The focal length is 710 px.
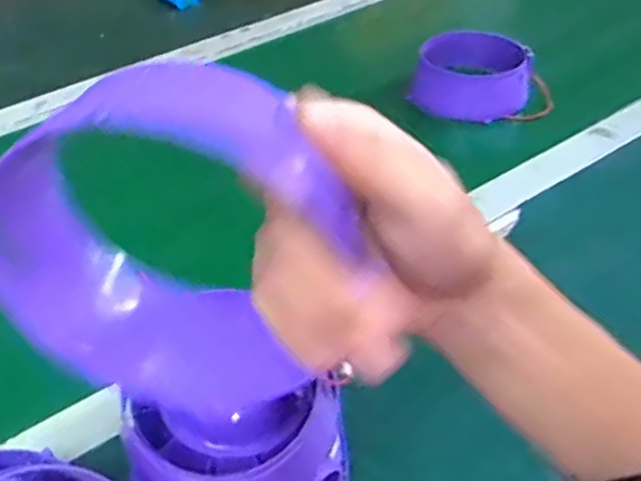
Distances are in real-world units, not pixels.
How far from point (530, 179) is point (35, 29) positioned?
688 mm

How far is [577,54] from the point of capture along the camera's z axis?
5.079 ft

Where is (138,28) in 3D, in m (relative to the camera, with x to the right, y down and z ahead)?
(-0.256, -0.299, 0.953)

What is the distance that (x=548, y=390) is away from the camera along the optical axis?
0.313 meters

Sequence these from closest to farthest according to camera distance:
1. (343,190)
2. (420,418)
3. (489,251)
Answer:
(343,190)
(489,251)
(420,418)

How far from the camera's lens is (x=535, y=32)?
156.6 centimetres

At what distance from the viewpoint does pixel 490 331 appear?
11.87 inches

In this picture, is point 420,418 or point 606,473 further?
point 420,418

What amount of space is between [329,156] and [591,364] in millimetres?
159

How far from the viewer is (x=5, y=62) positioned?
0.893 metres

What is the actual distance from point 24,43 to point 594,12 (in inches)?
43.37

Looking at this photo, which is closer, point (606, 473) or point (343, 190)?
point (343, 190)

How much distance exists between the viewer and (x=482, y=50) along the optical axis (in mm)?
807

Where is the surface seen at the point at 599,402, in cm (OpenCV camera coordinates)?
(11.2, 6.5, 31.7)

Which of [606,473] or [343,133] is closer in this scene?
[343,133]

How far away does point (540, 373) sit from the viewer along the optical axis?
1.017 feet

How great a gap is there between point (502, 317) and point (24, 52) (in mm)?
822

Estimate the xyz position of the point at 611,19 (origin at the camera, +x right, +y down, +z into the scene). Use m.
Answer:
(0.563, -0.438, 1.465)

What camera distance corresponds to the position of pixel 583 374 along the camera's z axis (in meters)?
0.314

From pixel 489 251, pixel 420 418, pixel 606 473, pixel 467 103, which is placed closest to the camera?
pixel 489 251

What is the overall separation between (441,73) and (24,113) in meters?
0.479

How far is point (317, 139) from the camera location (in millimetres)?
223

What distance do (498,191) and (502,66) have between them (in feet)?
0.665
